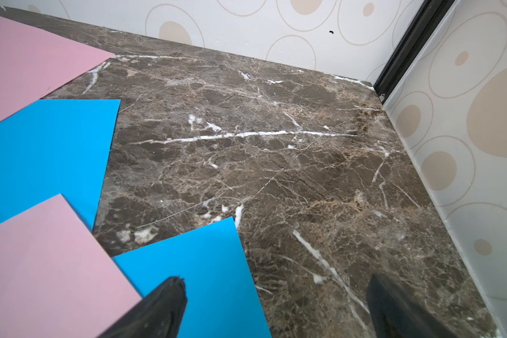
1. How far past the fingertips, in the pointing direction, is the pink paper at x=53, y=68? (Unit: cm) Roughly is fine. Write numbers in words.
Twenty-one centimetres.
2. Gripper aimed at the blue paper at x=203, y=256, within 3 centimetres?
Nope.
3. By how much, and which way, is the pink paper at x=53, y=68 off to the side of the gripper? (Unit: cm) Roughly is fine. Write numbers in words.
Left twenty-eight centimetres.
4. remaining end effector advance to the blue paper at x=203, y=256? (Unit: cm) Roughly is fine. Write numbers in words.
Five centimetres.
